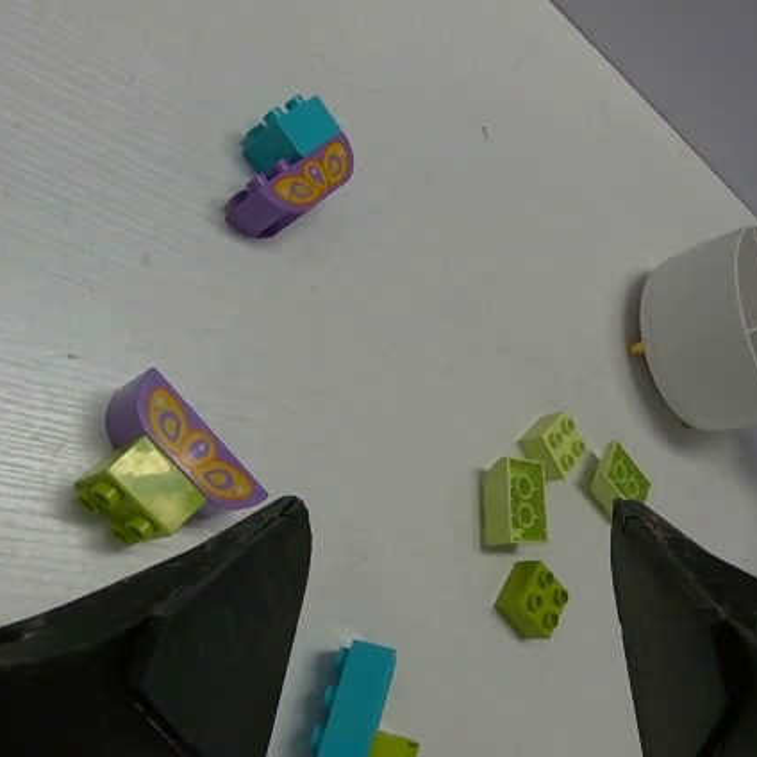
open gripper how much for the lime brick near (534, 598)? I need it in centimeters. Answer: approx. 3.7 centimeters
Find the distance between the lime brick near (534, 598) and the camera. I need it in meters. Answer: approx. 0.382 meters
